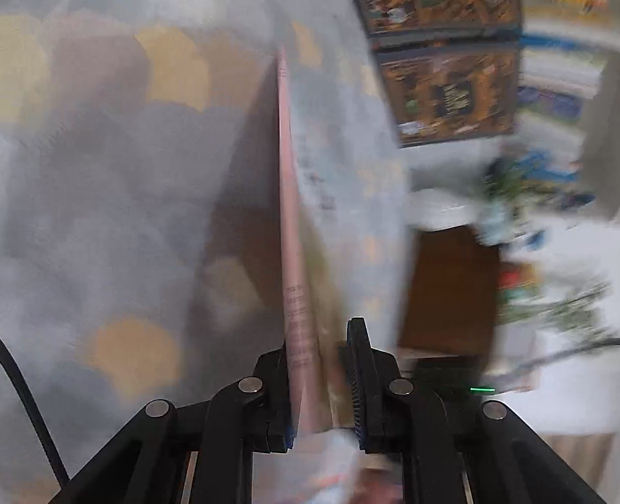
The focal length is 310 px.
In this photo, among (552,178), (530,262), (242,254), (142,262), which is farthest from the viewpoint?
(530,262)

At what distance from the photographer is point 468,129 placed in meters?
0.47

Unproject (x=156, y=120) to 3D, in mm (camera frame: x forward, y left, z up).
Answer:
(126, 75, 63)

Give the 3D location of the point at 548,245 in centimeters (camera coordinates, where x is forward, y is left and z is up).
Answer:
(70.3, -70.0, 1.8)

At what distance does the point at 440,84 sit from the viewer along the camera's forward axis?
1.313 ft

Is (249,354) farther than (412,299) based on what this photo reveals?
No

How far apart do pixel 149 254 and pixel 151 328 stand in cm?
3.8

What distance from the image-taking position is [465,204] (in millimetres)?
590

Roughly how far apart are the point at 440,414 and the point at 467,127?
537mm

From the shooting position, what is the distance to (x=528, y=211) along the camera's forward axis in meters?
0.53

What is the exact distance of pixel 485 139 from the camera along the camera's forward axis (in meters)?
0.52

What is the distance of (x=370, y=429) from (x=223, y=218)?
0.14 meters

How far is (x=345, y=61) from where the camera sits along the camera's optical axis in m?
0.30

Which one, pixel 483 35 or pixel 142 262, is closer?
pixel 142 262

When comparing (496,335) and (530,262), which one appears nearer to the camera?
(496,335)

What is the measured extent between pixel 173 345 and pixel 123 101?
0.413ft

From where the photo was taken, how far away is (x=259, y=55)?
180 millimetres

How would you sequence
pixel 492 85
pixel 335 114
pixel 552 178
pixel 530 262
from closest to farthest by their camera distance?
pixel 335 114, pixel 492 85, pixel 552 178, pixel 530 262

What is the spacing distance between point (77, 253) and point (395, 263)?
1.791 ft

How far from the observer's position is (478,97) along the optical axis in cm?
40.2

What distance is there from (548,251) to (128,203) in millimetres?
1018

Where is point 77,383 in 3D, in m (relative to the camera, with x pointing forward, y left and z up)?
(0.099, 0.105, -0.059)

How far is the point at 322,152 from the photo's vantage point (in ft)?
0.91
